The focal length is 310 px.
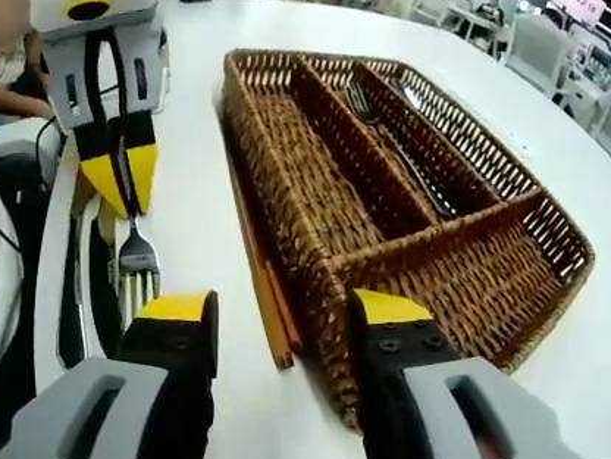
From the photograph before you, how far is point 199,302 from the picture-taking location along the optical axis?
0.318 ft

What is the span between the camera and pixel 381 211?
225mm

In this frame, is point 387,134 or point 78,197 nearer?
point 78,197

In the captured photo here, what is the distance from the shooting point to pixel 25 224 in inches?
10.14

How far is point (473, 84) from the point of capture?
0.562m

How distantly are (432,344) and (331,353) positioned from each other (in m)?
0.075

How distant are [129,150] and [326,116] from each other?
17.7 cm

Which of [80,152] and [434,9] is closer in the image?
[80,152]

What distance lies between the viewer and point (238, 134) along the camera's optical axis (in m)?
0.245

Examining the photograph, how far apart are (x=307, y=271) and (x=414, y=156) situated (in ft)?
0.626

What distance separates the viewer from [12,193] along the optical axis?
27.9 centimetres

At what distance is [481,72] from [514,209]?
2.138 feet

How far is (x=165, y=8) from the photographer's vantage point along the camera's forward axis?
51.6 centimetres

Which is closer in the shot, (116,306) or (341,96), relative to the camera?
(116,306)

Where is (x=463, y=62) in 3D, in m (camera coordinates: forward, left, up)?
(0.678, -0.444, 0.422)

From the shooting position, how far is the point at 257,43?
1.435 ft

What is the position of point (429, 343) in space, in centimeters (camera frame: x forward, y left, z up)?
(8.0, -3.5, -3.4)
